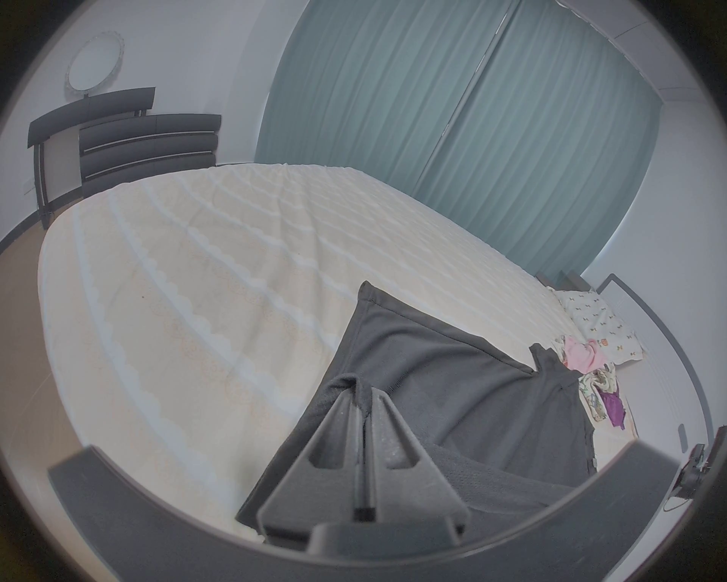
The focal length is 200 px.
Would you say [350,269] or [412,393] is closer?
[412,393]

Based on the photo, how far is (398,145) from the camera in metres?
1.273

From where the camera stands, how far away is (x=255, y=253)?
0.239 m

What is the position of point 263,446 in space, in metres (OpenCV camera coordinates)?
(-0.068, 0.107, 0.105)

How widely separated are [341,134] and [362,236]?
5.028 ft

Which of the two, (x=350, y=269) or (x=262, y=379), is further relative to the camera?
(x=350, y=269)

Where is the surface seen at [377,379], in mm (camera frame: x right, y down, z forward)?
(13, 77, 163)

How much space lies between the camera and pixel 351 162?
1.463 metres

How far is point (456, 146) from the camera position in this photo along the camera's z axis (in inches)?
44.65

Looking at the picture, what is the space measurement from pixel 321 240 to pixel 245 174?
13.65 inches

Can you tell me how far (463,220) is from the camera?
4.574 ft

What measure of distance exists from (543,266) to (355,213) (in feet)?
5.866

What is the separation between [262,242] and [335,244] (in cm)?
12.2

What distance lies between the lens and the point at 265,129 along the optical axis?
150.3 cm

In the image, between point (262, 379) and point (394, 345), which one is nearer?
point (262, 379)

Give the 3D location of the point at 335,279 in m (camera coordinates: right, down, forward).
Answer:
(-0.037, -0.015, 0.265)

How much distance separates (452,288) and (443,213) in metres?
1.281

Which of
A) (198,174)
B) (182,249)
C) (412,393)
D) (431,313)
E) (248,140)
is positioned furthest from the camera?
(248,140)

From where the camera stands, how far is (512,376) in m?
0.245

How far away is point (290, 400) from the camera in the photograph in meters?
0.137

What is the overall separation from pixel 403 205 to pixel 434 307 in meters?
0.644

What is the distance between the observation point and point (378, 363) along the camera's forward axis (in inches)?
7.29

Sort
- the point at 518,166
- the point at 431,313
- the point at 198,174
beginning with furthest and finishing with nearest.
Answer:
the point at 518,166 > the point at 198,174 > the point at 431,313
